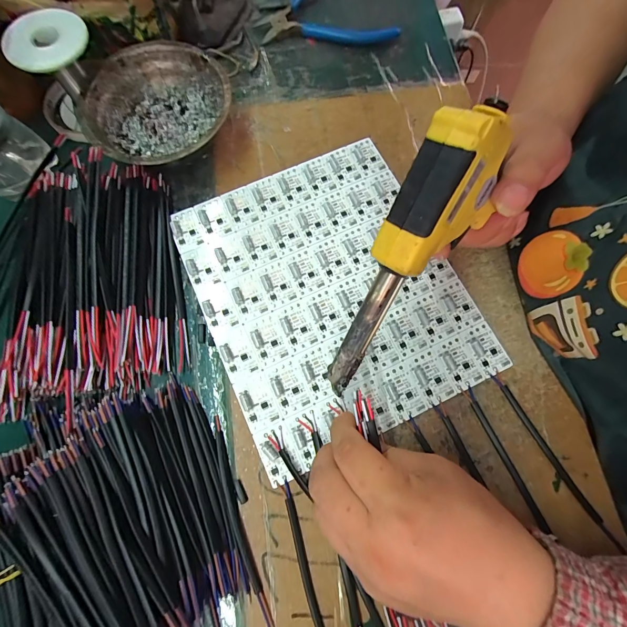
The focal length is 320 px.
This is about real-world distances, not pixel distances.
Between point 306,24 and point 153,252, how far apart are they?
0.949ft

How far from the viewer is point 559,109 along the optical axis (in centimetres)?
22.9

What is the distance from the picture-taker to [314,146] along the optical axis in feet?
0.996

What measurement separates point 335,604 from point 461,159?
27.3cm

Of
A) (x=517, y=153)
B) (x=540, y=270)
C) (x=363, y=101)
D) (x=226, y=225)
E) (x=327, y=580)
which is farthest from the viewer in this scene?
(x=363, y=101)

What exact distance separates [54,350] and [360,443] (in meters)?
0.225

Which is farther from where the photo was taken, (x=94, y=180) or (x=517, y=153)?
(x=94, y=180)

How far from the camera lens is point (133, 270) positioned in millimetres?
258

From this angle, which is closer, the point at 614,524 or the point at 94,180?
the point at 614,524

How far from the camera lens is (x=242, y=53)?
1.103 ft

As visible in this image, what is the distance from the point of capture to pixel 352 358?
0.676 ft

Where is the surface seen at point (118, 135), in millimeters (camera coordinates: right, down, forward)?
(-182, -166, 298)

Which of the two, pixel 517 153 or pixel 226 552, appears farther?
pixel 226 552

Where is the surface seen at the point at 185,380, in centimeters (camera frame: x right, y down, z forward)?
(-10.0, 5.3, 25.0)

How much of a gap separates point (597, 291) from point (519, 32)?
1.018 m

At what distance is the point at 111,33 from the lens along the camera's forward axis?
29.3 cm

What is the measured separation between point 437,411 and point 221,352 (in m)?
0.170

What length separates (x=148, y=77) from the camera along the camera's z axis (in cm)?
30.6

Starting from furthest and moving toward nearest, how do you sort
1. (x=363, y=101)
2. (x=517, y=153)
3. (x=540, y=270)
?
1. (x=363, y=101)
2. (x=540, y=270)
3. (x=517, y=153)

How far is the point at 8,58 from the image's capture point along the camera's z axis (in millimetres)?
253

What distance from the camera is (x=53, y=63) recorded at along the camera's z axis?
0.258 m

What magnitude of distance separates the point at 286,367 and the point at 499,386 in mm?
164

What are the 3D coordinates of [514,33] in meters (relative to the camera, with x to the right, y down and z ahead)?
(0.521, -0.726, 0.827)
